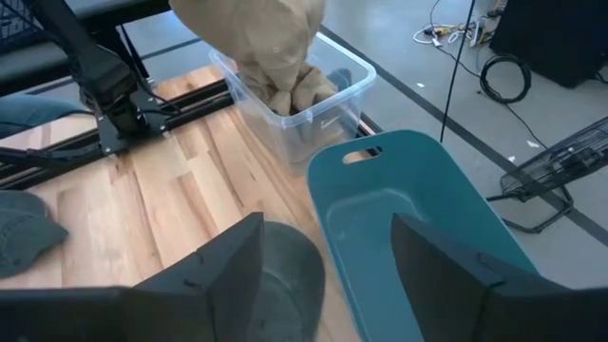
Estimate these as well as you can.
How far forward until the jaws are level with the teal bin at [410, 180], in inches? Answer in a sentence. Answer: Ignoring sideways offset, the teal bin at [410, 180] is ahead of the fingertips along the gripper's pointing direction by 13.5 inches.
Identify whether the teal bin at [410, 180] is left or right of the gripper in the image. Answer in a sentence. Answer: To reach the teal bin at [410, 180], the hand has to go right.
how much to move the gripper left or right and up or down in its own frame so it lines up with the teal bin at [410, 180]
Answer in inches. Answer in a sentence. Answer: Aligning the claw with the teal bin at [410, 180] in gripper coordinates takes 6.1 inches to the right and 4.8 inches down.
